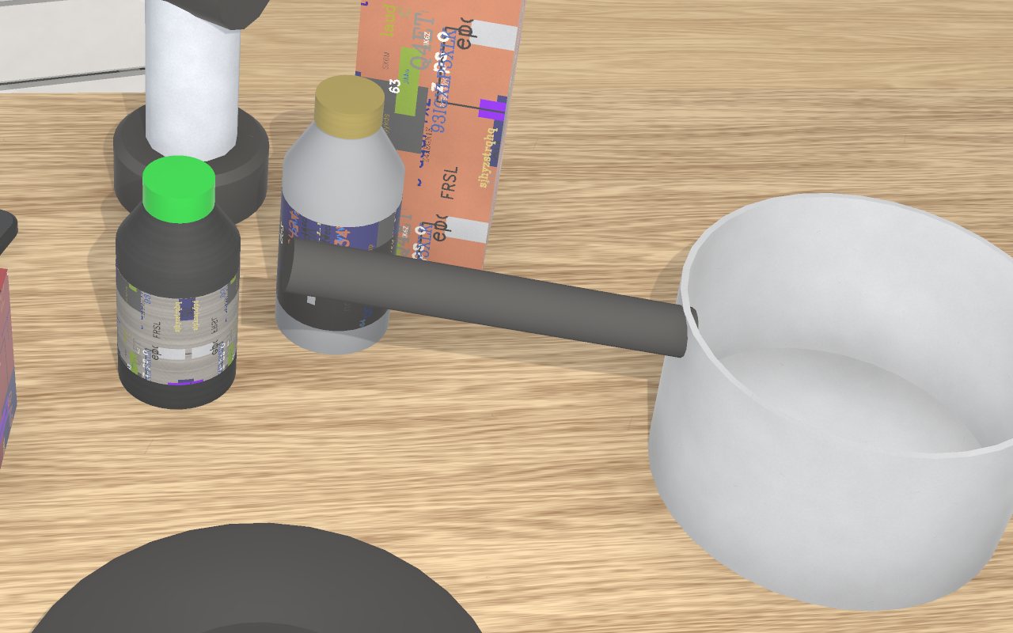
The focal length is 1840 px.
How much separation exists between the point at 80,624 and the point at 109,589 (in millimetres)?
20

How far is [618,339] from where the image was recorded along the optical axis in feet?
2.494

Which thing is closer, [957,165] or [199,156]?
[199,156]

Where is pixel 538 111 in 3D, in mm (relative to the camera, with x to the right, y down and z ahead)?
(18, -115, 1034)

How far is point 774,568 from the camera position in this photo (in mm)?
776

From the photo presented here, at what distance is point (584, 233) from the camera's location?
956 millimetres

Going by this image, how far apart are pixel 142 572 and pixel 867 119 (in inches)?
21.12

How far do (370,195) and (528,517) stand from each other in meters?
0.156

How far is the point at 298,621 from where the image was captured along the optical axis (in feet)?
2.410

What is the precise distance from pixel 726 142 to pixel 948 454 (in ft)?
1.153

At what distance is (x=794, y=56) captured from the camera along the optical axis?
2.440m

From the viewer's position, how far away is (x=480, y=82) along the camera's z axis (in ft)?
2.759

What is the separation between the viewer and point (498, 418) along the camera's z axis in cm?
84.3

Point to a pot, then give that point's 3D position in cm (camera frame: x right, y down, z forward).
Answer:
(813, 346), at (15.0, 1.5, 90.1)

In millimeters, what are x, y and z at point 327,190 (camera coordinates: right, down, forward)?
(-78, -55, 803)

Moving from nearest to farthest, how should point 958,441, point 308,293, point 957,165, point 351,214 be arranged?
point 308,293
point 351,214
point 958,441
point 957,165

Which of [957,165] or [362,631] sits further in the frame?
[957,165]

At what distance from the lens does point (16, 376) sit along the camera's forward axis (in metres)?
0.826
